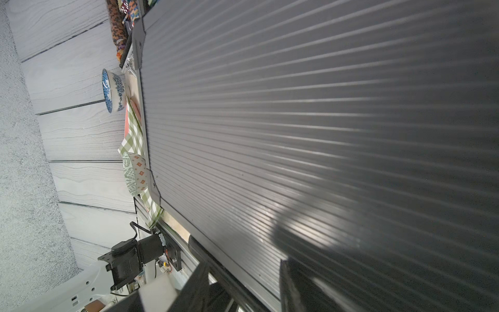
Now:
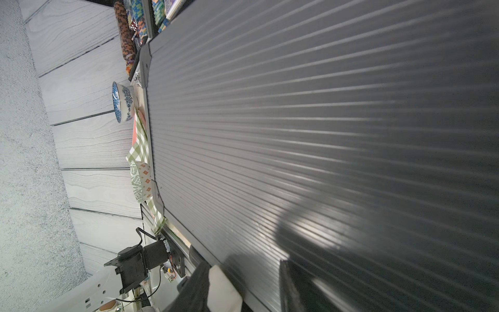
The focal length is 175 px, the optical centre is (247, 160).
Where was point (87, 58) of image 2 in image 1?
[74, 42]
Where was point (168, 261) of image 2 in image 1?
[164, 255]
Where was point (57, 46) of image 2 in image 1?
[40, 29]
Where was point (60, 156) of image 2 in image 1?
[47, 148]
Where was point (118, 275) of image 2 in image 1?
[109, 272]
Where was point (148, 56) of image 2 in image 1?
[141, 33]
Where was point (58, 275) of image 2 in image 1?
[48, 271]
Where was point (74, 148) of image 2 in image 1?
[62, 139]
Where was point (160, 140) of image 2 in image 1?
[155, 128]
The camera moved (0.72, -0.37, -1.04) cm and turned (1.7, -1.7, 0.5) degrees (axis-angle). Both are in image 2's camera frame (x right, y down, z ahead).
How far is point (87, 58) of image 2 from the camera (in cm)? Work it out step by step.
In image 1: (74, 42)
Lens distortion: small, but non-square pixels can throw off triangulation
Depth ≈ 56.6 cm
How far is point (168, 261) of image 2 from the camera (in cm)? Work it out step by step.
In image 1: (164, 255)
Lens distortion: small, but non-square pixels can throw off triangulation
Depth ≈ 51.0 cm
